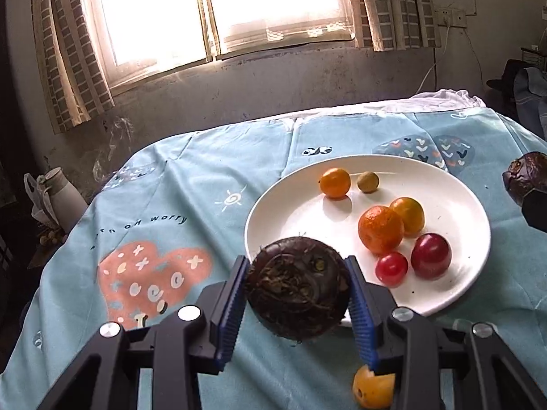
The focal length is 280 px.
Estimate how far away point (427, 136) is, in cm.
39.5
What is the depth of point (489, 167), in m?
0.326
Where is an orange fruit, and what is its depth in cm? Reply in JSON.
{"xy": [380, 228], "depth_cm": 24.1}
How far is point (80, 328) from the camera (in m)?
0.204
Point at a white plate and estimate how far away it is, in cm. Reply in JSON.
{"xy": [293, 207], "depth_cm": 33.3}
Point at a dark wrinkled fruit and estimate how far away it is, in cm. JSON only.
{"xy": [298, 278], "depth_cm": 9.7}
